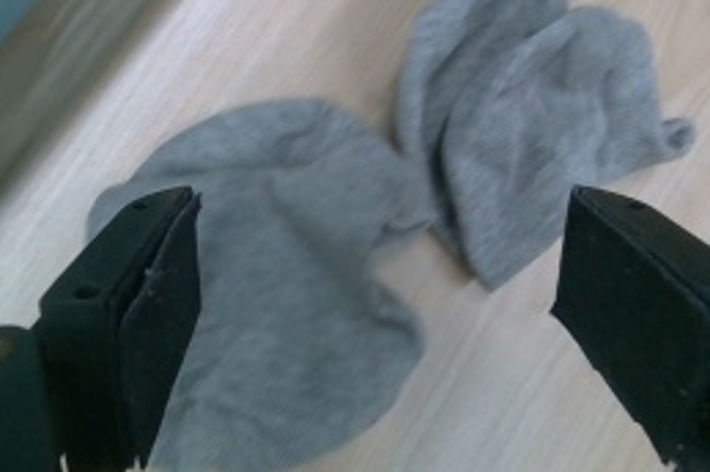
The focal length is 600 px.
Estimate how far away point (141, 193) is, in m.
0.162
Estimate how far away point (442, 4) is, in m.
0.175
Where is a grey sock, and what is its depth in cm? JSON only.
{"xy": [305, 344], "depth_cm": 16.3}
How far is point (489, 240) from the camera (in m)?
0.181
